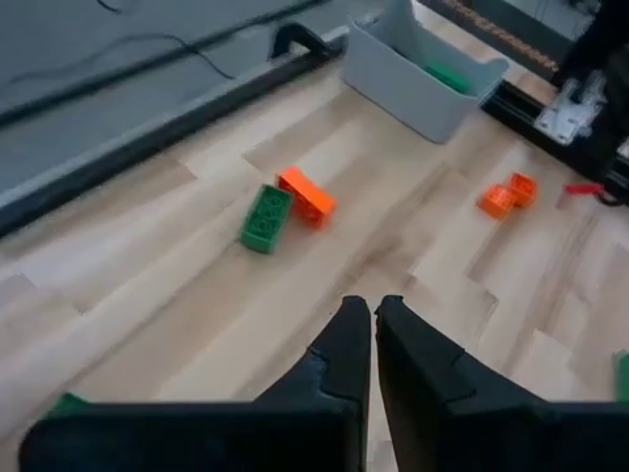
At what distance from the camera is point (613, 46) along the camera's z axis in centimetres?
62.7

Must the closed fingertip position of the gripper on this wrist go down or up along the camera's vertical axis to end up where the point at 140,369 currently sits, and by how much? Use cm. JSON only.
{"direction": "down", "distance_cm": 8.0}

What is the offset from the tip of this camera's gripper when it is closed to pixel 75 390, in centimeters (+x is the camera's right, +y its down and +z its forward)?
(-18.6, 9.0, 20.0)

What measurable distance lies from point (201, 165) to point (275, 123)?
0.11 m

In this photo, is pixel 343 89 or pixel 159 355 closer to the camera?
pixel 159 355

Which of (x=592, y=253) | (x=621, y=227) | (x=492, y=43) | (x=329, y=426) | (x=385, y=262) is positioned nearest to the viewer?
(x=329, y=426)

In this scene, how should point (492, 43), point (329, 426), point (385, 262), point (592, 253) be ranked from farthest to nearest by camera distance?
point (492, 43) > point (592, 253) > point (385, 262) > point (329, 426)

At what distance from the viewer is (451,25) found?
2.405 ft

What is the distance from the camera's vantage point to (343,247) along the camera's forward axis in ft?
1.40

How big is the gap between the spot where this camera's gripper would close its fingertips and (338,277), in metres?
0.30

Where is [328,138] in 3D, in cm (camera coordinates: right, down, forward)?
(1.7, -11.8, 51.3)

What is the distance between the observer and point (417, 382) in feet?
0.22

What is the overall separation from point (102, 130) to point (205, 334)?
143.8 cm

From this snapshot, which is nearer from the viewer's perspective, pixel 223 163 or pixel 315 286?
pixel 315 286

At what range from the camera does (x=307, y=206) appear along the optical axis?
0.42 m

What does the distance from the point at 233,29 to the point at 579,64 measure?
176.2 cm

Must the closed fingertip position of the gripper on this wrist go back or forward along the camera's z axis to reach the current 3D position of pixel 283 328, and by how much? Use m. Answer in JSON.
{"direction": "forward", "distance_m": 0.257}

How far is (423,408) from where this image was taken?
2.54 inches

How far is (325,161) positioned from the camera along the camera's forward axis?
19.28 inches

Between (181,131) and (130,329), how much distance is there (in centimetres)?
21.7

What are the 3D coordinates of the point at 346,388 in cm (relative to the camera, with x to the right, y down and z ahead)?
(0.5, 2.2, 6.1)

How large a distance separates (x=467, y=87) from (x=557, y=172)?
0.17m

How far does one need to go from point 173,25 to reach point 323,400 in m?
2.26

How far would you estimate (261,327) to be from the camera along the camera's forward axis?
0.36 meters

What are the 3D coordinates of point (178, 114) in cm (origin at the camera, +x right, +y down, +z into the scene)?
(-14.7, -13.2, 46.8)

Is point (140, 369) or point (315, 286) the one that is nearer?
point (140, 369)

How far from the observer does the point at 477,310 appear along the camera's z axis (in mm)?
413
